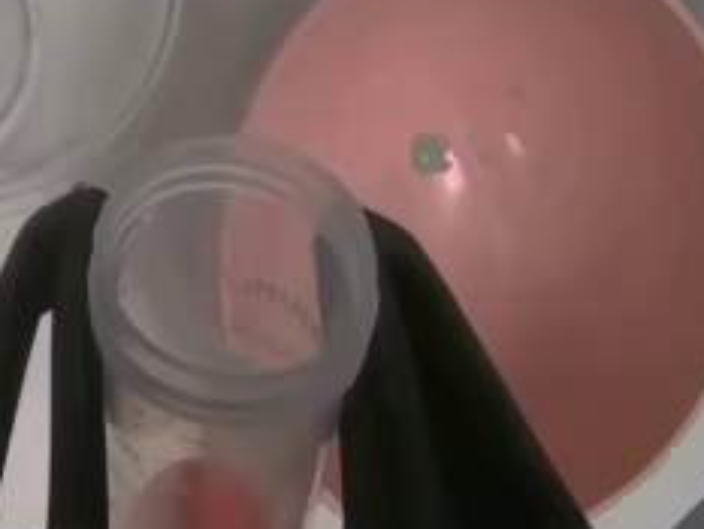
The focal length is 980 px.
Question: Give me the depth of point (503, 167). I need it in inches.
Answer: 12.4

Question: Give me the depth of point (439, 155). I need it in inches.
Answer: 12.2

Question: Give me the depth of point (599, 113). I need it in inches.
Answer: 11.9

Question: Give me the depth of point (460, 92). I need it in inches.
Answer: 12.0

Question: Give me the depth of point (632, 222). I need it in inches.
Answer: 12.1

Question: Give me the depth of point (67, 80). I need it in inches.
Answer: 10.2

